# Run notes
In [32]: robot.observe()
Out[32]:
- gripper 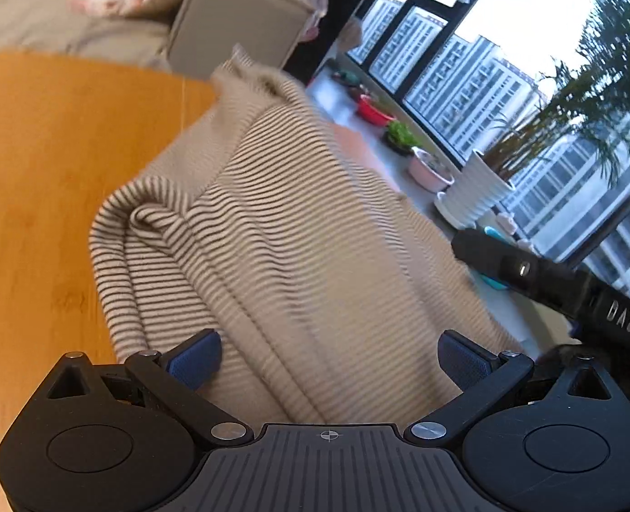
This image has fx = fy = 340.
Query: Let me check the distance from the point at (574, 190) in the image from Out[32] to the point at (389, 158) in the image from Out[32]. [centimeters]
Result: 124 cm
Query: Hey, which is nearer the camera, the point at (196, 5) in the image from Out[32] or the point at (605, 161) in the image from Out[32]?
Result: The point at (196, 5) in the image from Out[32]
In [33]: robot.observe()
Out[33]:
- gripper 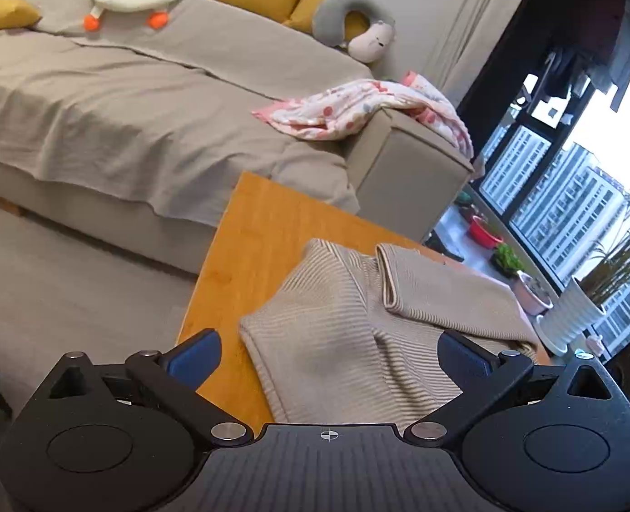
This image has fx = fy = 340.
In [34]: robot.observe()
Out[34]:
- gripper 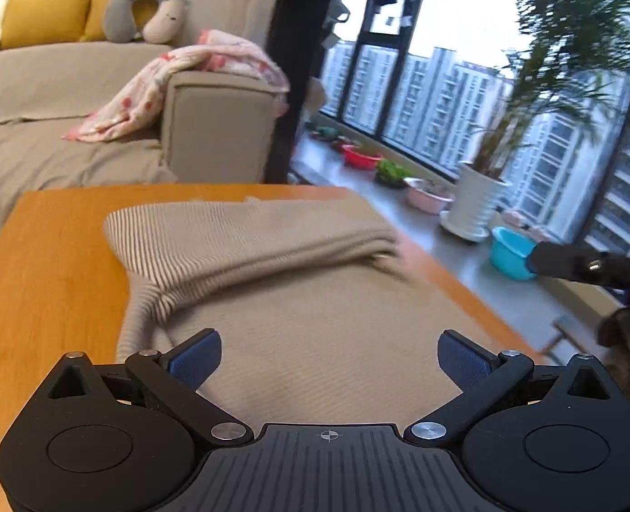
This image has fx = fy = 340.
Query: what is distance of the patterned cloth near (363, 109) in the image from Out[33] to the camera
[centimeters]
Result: 81 cm
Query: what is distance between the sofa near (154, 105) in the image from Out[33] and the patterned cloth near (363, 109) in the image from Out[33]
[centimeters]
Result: 52 cm
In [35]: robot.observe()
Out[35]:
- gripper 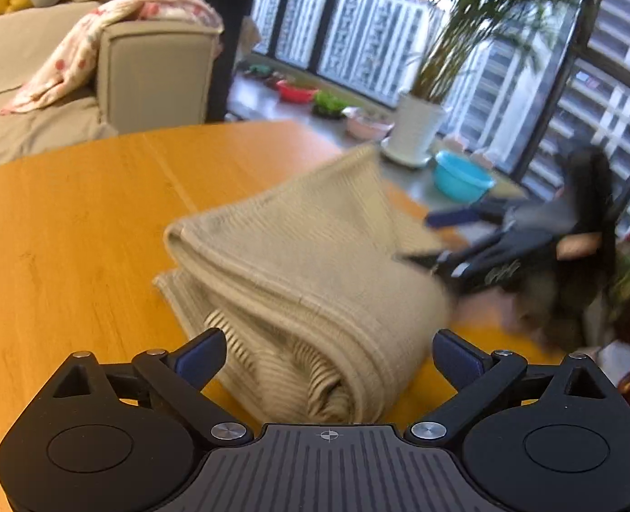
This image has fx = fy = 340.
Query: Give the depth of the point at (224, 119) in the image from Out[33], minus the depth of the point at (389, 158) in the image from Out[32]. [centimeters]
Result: -142 cm
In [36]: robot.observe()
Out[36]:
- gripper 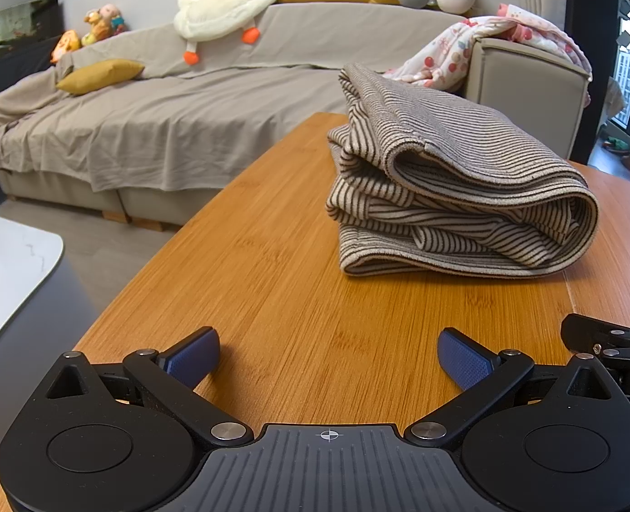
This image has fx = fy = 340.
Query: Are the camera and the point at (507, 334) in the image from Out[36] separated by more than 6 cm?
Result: Yes
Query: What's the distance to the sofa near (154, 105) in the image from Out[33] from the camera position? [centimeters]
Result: 68 cm
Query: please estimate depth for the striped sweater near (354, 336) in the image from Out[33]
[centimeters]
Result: 24 cm
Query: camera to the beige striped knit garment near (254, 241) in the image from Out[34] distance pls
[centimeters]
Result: 31 cm
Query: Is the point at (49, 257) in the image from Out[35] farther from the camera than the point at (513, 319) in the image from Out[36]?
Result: Yes
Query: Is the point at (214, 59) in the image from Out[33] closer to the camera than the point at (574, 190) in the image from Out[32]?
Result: Yes
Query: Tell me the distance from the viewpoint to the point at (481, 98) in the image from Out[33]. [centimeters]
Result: 107 cm
